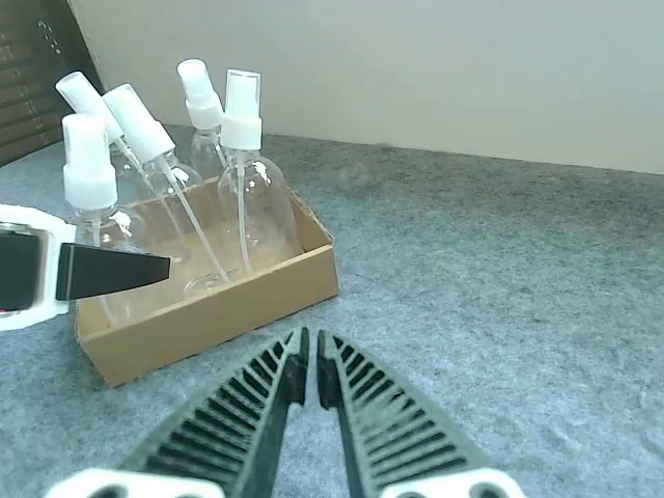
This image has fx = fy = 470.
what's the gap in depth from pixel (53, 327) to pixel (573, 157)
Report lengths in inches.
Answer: About 3.2 inches.
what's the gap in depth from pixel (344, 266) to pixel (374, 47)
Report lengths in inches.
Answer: About 4.0 inches.
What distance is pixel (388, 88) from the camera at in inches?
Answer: About 18.0 inches.
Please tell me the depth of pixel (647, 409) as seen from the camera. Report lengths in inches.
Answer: About 8.6 inches.
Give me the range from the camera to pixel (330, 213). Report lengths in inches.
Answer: About 15.7 inches.
